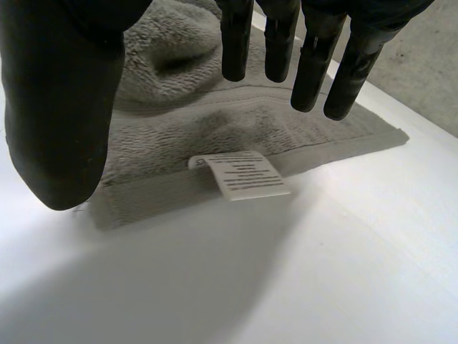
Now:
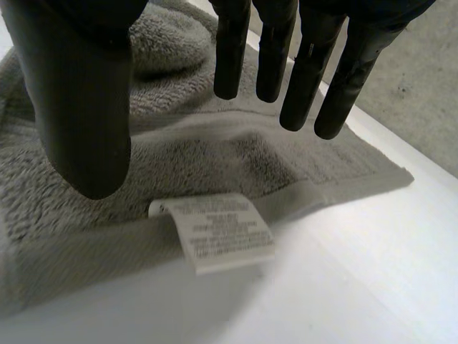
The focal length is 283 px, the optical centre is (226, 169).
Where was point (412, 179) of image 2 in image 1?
[407, 138]
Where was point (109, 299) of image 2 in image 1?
[176, 224]
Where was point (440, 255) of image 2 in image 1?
[428, 199]
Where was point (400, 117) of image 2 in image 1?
[399, 82]
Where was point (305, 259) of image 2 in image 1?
[312, 200]
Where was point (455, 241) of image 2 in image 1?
[444, 188]
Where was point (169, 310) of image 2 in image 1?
[216, 231]
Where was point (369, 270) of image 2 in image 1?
[364, 209]
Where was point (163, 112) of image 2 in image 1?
[189, 92]
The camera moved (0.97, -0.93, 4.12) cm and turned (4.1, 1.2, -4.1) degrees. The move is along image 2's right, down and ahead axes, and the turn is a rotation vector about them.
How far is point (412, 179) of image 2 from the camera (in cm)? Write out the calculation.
Same point in image 1: (407, 138)
Lens distortion: small
Without the rotation = (407, 138) rotated by (-4.1, -1.2, 4.1) degrees = (399, 171)
Parallax in x = 399 - 412 = -13 px
Pixels from centre = 399 - 226 = 173 px
Depth = (focal length * move right - pixels from centre * move ahead) / parallax = (283 * 0.97 - 173 * 4.12) / (-13) = (274.51 - 712.76) / (-13) = -438.25 / (-13) = 33.7 cm
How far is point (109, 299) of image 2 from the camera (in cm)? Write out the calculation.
Same point in image 1: (176, 224)
Lens distortion: small
Without the rotation = (176, 224) rotated by (-4.1, -1.2, 4.1) degrees = (164, 242)
Parallax in y = 242 - 299 = -57 px
Pixels from centre = 242 - 169 = 73 px
Depth = (focal length * move down - pixels from centre * move ahead) / parallax = (283 * (-0.93) - 73 * 4.12) / (-57) = (-263.19 - 300.76) / (-57) = -563.95 / (-57) = 9.9 cm
